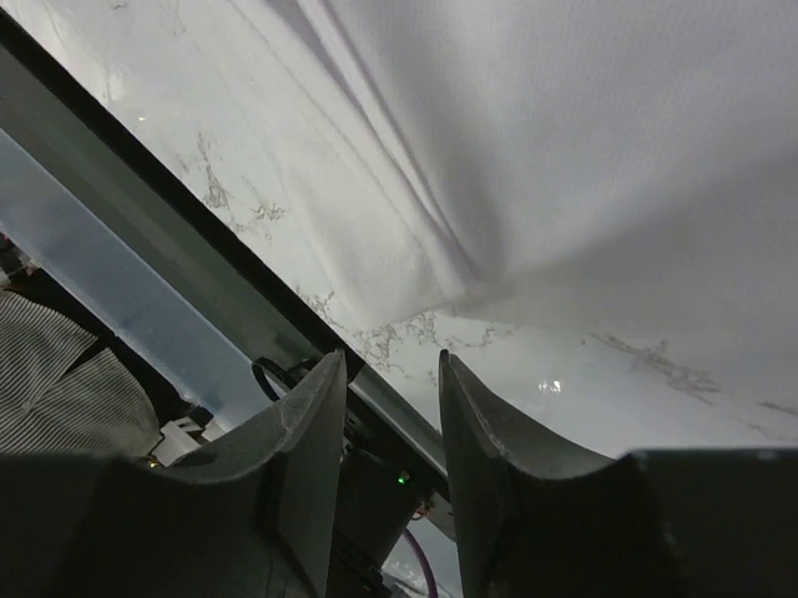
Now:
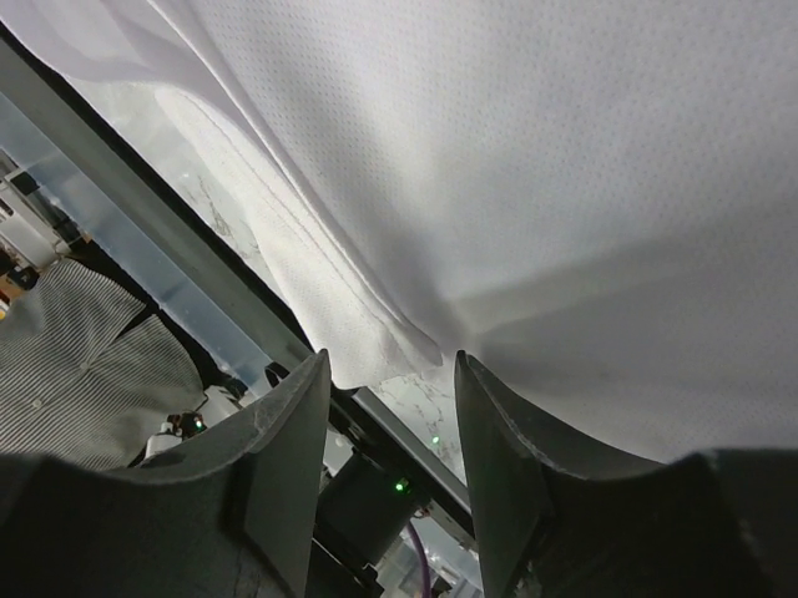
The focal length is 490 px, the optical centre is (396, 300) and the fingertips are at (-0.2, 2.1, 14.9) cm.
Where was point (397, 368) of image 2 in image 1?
[427, 299]
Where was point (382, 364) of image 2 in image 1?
[411, 296]
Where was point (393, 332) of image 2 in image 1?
[432, 257]
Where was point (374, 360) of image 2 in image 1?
[403, 293]
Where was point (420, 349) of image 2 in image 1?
[460, 275]
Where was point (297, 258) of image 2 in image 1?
[329, 183]
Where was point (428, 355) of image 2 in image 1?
[466, 283]
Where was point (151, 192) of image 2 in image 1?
[131, 174]
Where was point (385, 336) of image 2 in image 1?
[422, 264]
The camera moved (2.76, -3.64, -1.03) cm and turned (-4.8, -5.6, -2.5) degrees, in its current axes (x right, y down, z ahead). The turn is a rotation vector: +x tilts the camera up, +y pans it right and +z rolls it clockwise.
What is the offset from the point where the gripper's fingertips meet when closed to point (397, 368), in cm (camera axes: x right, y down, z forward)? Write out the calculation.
In image 1: (427, 299)
Lens distortion: small
With the camera's turn undone = (427, 299) rotated by (4.8, 5.6, 2.5) degrees = (477, 260)
Parallax in y = 260 - 368 = -108 px
Pixels from centre = 260 - 300 = -40 px
Depth = (focal length · move down - pixels from centre · move ahead) / parallax = (490 · (-3.64) - (-40) · (-1.03)) / (-108) = (-1783.6 - 41.2) / (-108) = -1824.8 / (-108) = 16.9 cm
Right of the camera = (x - centre x) · depth / focal length = (397 - 396) · 16.9 / 490 = 0.0 cm
Down from the camera = (y - centre y) · depth / focal length = (368 - 300) · 16.9 / 490 = 2.3 cm
Offset = (right, down, depth) - fingertips = (0.0, 2.3, 16.9) - (-0.2, 2.1, 14.9) = (0.2, 0.2, 2.0) cm
Would closing now pinch that exact spot? maybe
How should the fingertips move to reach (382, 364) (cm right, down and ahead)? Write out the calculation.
In image 1: (411, 296)
Lens distortion: small
With the camera's turn undone = (411, 296) rotated by (4.8, 5.6, 2.5) degrees = (460, 256)
Parallax in y = 256 - 364 = -108 px
Pixels from centre = 256 - 300 = -44 px
Depth = (focal length · move down - pixels from centre · move ahead) / parallax = (490 · (-3.64) - (-44) · (-1.03)) / (-108) = (-1783.6 - 45.32) / (-108) = -1828.92 / (-108) = 16.9 cm
Right of the camera = (x - centre x) · depth / focal length = (382 - 396) · 16.9 / 490 = -0.5 cm
Down from the camera = (y - centre y) · depth / focal length = (364 - 300) · 16.9 / 490 = 2.2 cm
Offset = (right, down, depth) - fingertips = (-0.5, 2.2, 16.9) - (-0.2, 2.1, 14.9) = (-0.3, 0.1, 2.0) cm
Would closing now pinch that exact spot? maybe
